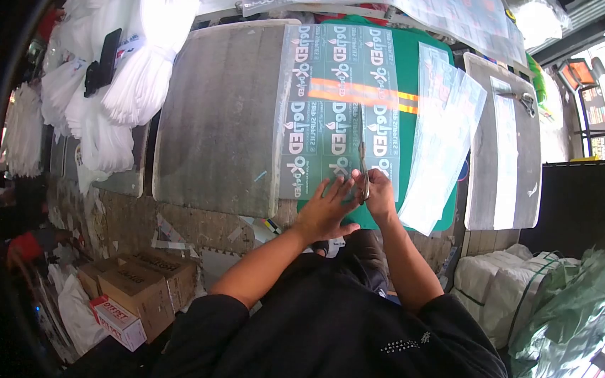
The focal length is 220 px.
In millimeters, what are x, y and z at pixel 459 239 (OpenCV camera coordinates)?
(1115, 384, 1245)

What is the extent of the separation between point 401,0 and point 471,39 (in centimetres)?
26.3

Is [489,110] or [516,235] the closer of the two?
[489,110]

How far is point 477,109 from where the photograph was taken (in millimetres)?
448

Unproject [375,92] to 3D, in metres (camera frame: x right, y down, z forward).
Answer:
(0.171, -0.235, 0.473)

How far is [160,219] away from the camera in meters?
1.453

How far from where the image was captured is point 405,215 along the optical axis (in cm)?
49.0

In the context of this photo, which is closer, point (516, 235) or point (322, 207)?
point (322, 207)

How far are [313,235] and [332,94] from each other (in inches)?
12.93

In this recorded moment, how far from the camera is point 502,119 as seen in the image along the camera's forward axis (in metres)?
0.438

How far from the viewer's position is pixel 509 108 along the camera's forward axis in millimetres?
428

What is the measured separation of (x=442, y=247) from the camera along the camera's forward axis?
126.6cm

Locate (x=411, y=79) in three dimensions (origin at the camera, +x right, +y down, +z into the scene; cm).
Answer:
(27.4, -28.6, 46.4)

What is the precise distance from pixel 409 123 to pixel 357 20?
35.0cm

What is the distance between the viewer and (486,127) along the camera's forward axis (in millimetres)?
450

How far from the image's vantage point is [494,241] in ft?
4.371

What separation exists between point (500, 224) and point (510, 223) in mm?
54

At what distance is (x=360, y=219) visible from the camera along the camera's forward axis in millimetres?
505

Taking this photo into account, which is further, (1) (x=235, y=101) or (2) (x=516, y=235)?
(2) (x=516, y=235)

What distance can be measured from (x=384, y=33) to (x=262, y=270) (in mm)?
653

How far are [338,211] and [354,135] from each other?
0.585ft
